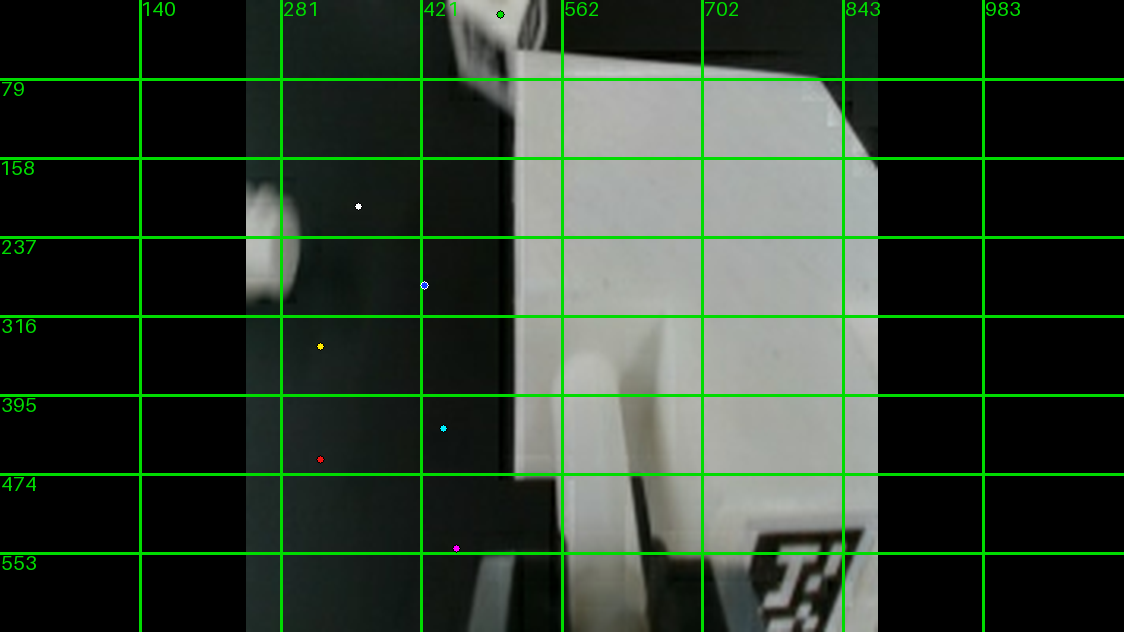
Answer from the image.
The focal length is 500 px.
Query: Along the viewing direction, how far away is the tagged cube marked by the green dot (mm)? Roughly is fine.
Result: about 202 millimeters
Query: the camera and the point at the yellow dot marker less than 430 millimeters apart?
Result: yes
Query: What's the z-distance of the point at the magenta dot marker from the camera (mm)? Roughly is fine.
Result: about 193 millimeters
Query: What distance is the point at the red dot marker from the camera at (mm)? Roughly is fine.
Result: about 199 millimeters
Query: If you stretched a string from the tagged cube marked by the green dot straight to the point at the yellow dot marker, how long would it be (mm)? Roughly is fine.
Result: about 105 millimeters
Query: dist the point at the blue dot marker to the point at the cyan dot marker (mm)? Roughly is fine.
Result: about 35 millimeters
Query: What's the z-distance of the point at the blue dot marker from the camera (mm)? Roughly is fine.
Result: about 210 millimeters
